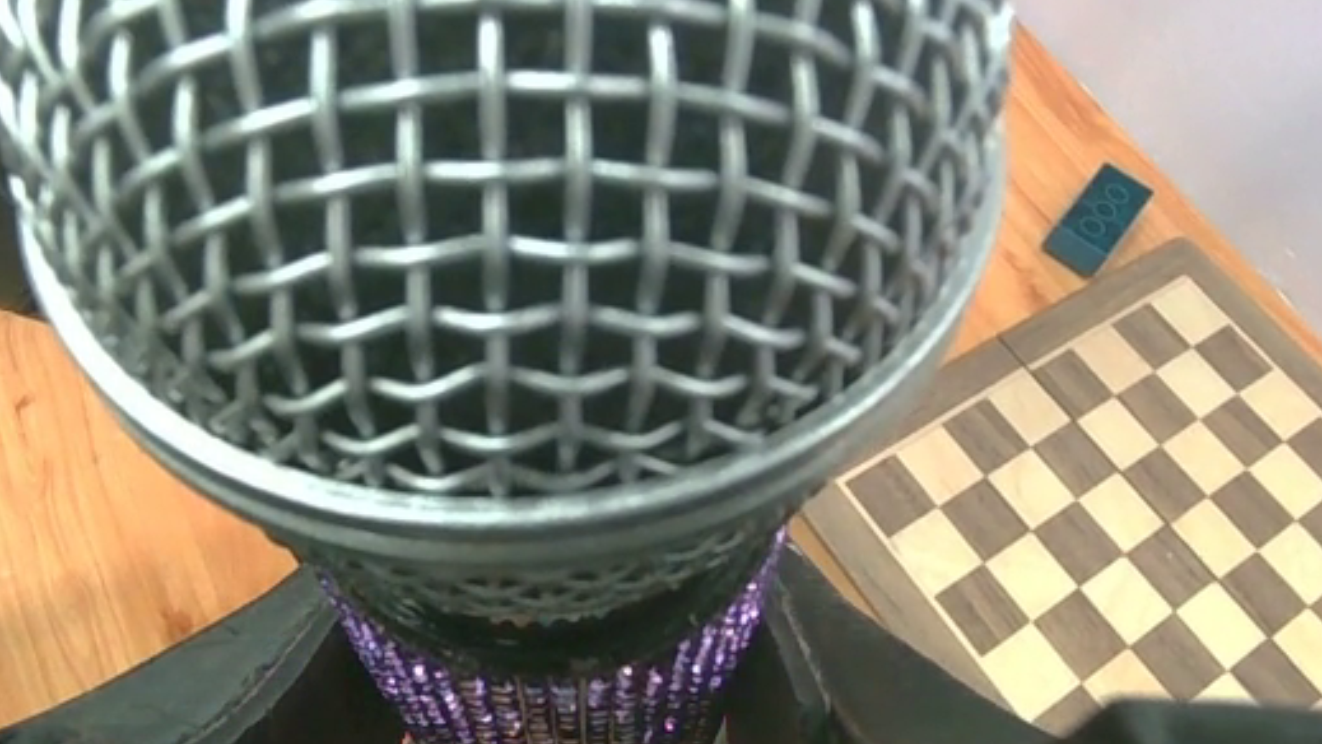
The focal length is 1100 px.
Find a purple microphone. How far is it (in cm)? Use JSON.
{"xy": [492, 87], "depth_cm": 5.1}
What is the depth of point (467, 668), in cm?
9.0
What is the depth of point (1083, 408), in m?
0.519
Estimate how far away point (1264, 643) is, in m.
0.468
